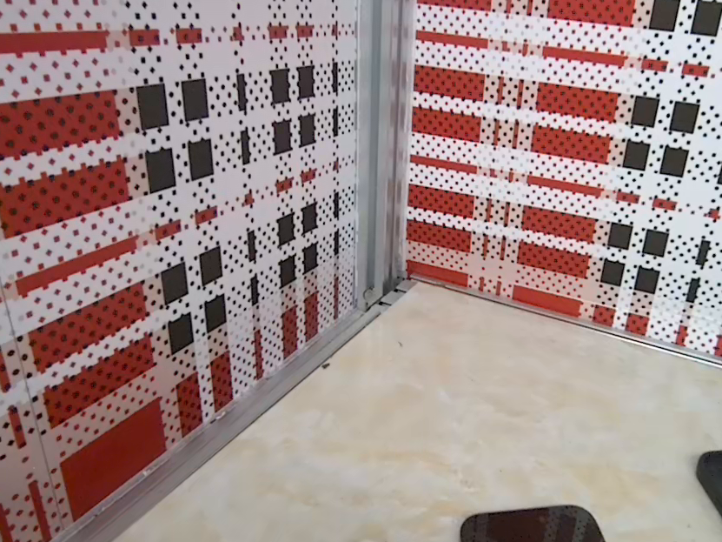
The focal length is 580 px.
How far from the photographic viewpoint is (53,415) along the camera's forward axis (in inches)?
13.69

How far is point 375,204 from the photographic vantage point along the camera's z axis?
55.6 centimetres

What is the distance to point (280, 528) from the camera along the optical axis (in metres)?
0.303

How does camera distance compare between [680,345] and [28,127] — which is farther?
[680,345]

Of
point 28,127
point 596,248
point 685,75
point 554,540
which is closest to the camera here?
point 554,540

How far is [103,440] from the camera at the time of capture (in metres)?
0.381

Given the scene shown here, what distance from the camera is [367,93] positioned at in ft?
1.721

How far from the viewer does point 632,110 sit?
1.480 feet

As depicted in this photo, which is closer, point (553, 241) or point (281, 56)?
point (281, 56)

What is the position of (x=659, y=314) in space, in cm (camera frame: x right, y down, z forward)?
(27.4, 3.7, 49.4)

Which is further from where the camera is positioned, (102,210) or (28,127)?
(102,210)

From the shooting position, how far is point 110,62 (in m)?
0.332

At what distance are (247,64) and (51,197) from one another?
5.96 inches

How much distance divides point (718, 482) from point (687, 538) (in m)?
0.050

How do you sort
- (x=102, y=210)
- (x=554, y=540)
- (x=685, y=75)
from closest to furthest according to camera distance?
1. (x=554, y=540)
2. (x=102, y=210)
3. (x=685, y=75)

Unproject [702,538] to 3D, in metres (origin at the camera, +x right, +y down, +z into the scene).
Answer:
(0.183, 0.135, 0.284)

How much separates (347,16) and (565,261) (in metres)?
0.274

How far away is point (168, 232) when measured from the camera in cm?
38.6

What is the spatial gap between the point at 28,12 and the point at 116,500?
26.1cm

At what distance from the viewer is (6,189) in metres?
0.303

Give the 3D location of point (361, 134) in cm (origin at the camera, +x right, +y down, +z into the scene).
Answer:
(0.6, -11.4, 53.9)

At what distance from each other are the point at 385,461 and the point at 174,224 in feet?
0.619

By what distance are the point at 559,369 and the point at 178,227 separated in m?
0.278
